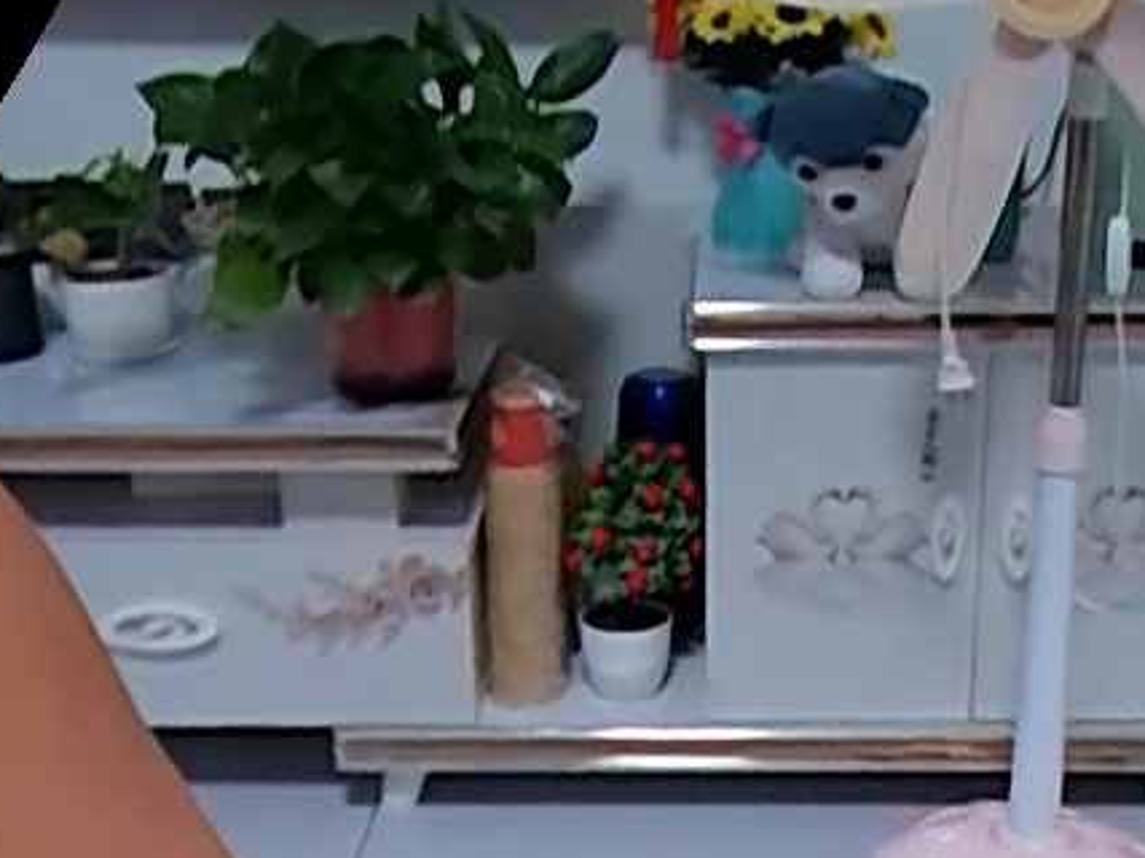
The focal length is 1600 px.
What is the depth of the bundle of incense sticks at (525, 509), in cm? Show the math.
Edges: (527, 360), (523, 707)
Real span ≈ 31.9 cm
Apparent span = √((527 - 523)² + (707 - 360)²) = 347 px
Depth = focal length · real span / apparent span = 1600 · 31.9 / 347 = 147.1 cm
